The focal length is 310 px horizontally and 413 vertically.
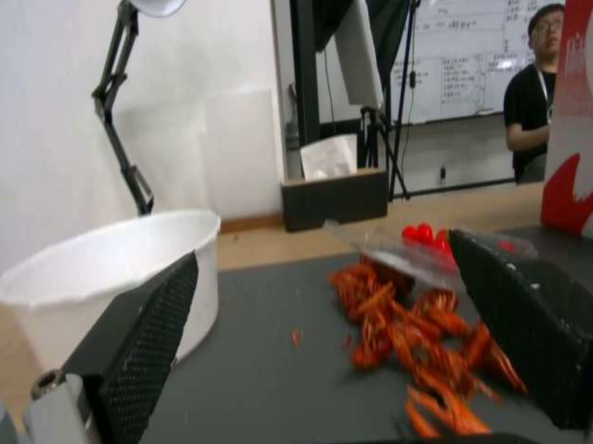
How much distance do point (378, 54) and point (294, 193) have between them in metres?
0.781

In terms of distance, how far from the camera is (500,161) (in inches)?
104.87

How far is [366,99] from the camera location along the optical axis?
1223 millimetres

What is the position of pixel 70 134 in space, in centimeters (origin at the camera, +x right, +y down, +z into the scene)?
(-49.2, -14.4, 65.7)

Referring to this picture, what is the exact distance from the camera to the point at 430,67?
2.298 meters

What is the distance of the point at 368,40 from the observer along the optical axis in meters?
1.062

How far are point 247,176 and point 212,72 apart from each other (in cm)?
18.1

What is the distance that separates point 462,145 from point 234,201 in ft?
8.300

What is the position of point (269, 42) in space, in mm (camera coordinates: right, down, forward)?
(-58, -286, 646)

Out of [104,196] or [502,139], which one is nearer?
[104,196]

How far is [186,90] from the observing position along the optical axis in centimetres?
65.4

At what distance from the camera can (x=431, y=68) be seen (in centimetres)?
230.0

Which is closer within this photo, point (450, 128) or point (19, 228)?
point (19, 228)

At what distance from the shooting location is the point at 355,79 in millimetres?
1274

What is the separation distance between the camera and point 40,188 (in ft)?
2.212

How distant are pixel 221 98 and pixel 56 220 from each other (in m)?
0.437

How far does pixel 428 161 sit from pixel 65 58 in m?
2.586

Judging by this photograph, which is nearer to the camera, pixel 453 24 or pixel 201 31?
pixel 201 31

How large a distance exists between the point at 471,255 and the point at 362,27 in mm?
1089

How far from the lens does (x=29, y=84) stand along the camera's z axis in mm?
636

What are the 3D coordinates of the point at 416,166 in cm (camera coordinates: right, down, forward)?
(104.2, -36.3, 264.3)
